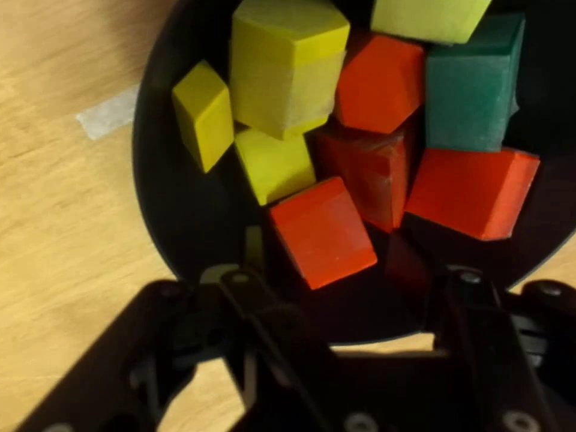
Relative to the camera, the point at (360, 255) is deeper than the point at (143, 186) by 6 cm.
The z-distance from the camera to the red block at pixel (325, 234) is 19 cm.
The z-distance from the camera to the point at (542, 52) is 18 cm.
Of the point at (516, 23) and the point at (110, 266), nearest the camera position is the point at (516, 23).
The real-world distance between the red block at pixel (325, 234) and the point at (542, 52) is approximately 11 cm.
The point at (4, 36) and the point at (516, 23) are 19 cm apart.
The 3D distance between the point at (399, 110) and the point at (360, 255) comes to 6 cm.
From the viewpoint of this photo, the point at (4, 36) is 16 cm away.
